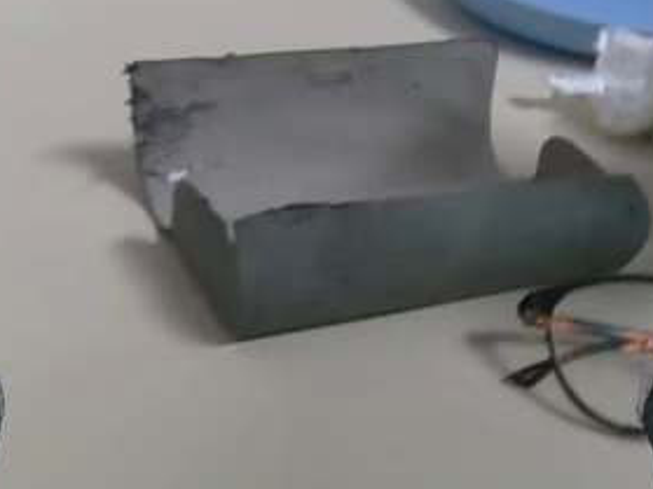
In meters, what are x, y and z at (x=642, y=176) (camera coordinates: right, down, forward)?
(0.129, -0.027, 0.396)

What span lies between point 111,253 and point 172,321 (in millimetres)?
40

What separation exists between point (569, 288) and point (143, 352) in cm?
14.1

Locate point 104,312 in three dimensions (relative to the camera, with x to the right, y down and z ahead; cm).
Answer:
(-6.7, 2.1, 27.4)

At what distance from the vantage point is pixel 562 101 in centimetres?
44.3

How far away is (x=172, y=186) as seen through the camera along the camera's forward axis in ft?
1.04

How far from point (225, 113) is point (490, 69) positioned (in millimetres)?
111

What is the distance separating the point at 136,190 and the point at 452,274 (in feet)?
0.40

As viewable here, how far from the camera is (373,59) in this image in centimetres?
35.2

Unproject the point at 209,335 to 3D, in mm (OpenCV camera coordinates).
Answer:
(-35, 27, 272)

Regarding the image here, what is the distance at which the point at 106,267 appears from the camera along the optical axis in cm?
29.2

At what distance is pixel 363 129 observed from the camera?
354mm

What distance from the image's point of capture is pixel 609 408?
268 mm

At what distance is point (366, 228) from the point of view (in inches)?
10.40

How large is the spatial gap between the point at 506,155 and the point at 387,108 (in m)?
0.06

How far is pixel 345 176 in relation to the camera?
1.137 ft

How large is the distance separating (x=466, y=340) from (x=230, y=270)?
3.08 inches

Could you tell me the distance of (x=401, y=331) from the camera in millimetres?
286
